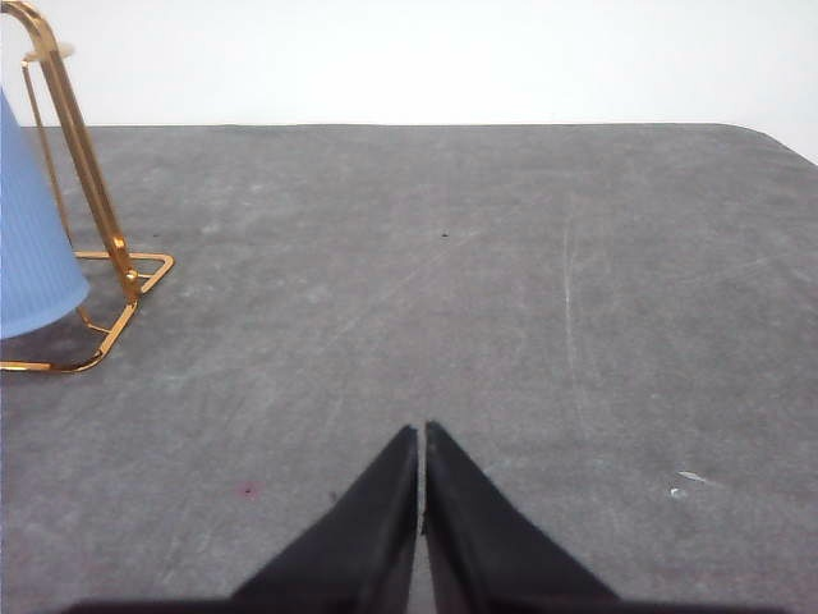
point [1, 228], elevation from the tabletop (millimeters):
88
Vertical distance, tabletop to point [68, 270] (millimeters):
54
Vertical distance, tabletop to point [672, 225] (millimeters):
0
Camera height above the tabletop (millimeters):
205
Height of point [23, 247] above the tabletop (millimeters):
77
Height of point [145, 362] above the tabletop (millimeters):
0
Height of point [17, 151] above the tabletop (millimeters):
114
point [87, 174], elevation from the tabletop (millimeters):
88
